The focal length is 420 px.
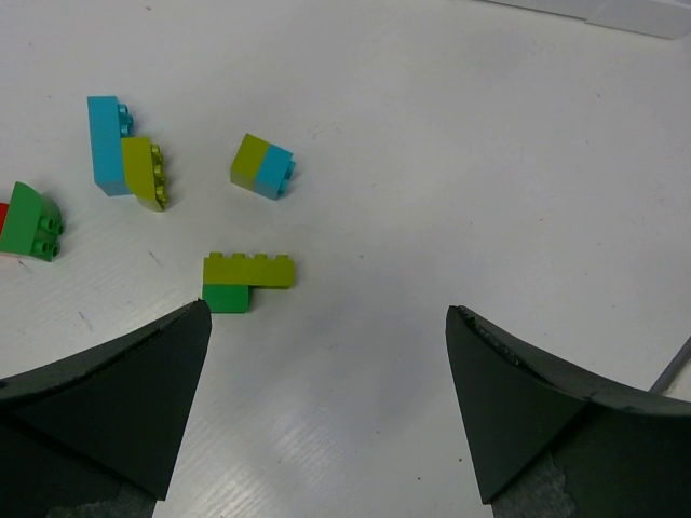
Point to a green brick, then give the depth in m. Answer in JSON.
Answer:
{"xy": [226, 299], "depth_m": 0.295}

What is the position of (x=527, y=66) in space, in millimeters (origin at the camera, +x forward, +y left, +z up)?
(425, -186, 198)

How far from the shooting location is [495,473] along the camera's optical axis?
10.4 centimetres

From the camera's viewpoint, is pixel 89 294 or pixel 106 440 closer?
pixel 106 440

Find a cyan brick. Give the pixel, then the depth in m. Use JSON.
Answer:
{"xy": [105, 142], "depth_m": 0.291}

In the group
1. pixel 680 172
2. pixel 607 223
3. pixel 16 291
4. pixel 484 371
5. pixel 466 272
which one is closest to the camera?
pixel 484 371

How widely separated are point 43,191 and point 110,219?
5.0 centimetres

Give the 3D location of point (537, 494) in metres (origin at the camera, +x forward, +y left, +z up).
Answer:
(0.082, -0.038, -0.046)

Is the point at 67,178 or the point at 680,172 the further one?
the point at 680,172

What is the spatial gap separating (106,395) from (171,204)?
26.3 centimetres

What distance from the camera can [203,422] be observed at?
30.9cm

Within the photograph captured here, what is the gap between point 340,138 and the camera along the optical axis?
0.366 m

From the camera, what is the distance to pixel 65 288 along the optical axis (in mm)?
300

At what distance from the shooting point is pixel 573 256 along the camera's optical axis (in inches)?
15.95

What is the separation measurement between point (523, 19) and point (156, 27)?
1.169ft

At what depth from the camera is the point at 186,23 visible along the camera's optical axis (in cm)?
34.9

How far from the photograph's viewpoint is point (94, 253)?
1.010 feet

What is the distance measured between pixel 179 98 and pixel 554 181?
0.351 metres

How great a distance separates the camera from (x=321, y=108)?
1.201 ft
